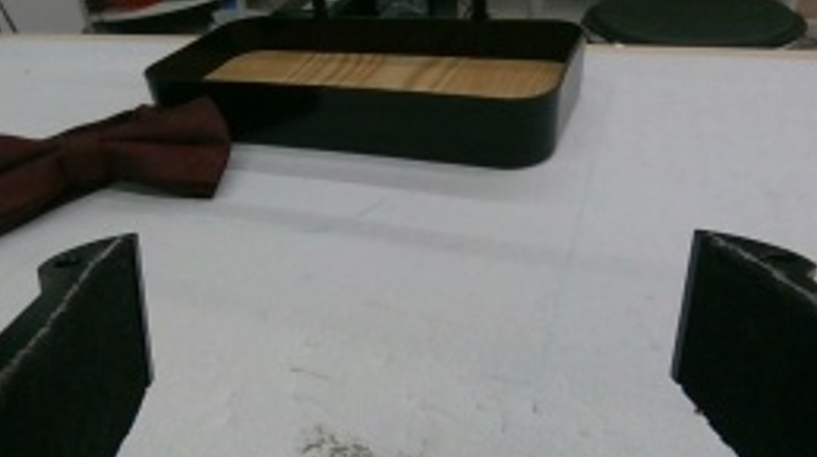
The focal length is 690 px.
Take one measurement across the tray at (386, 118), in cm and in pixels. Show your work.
Real span ≈ 18.9 cm
Edge pixels: (149, 84), (568, 97)
Span in the image = sqrt((568 - 149)^2 + (97 - 84)^2) = 419 px
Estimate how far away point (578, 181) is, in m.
0.26
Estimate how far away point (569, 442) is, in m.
0.16
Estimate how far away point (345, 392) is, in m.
0.18
